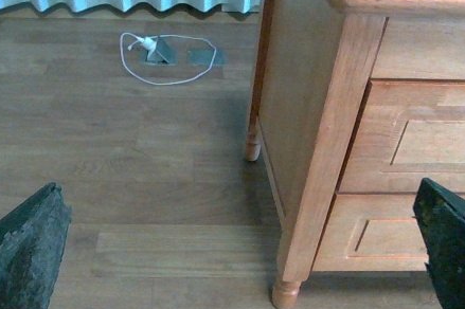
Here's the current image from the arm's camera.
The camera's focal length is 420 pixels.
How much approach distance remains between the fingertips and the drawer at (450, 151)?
29.4 cm

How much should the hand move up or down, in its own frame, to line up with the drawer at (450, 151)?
18.9 cm down

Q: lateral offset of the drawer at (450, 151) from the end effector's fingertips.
26.8 cm to the right

